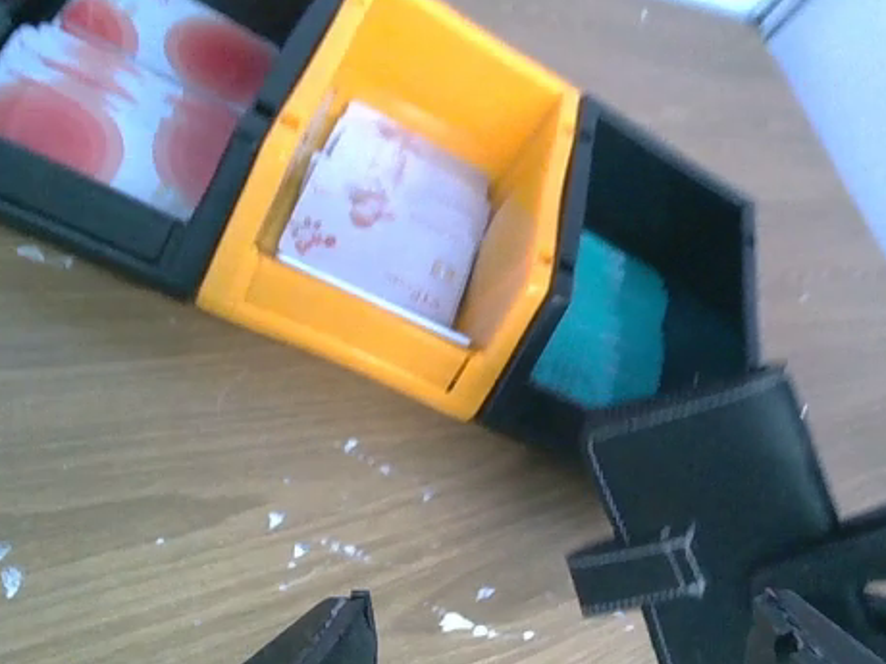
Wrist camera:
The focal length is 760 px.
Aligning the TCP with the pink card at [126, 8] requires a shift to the left.
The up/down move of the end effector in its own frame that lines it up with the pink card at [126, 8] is 75 millimeters up.
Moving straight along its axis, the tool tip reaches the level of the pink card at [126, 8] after 305 millimeters.
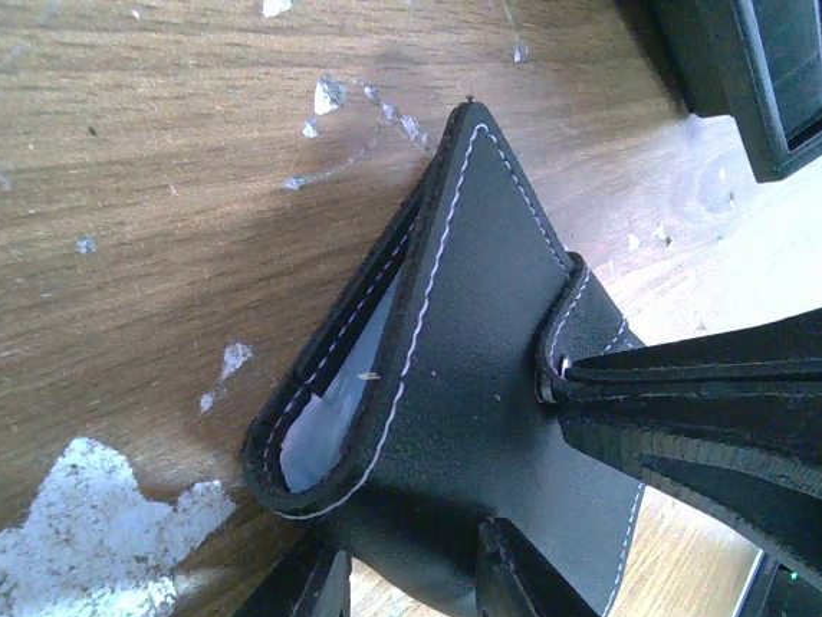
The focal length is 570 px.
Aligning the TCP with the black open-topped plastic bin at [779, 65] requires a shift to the right.
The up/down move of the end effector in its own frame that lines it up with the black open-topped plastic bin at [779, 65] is 77 millimeters up.
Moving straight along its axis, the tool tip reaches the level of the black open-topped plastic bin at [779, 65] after 106 millimeters.
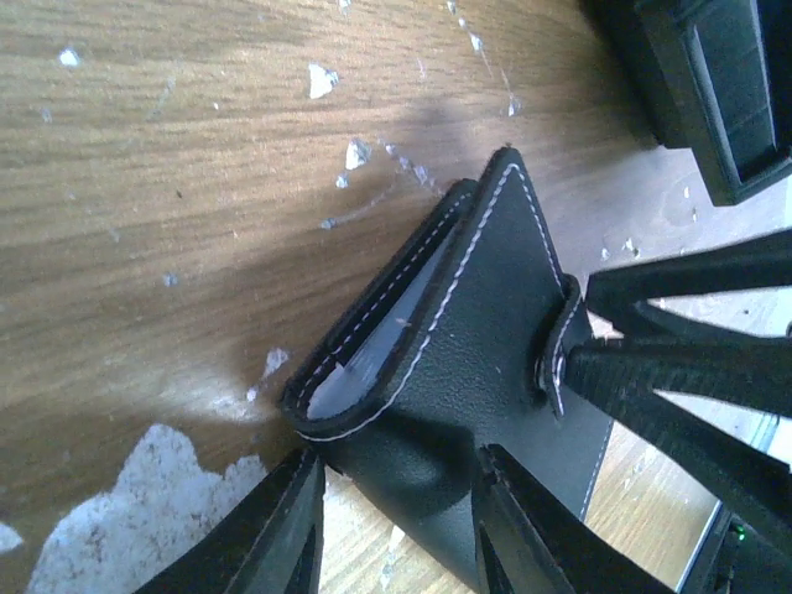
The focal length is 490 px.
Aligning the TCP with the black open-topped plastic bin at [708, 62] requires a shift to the right.
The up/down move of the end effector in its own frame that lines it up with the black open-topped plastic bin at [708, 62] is 75 millimeters up.
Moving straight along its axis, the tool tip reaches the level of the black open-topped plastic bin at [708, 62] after 86 millimeters.
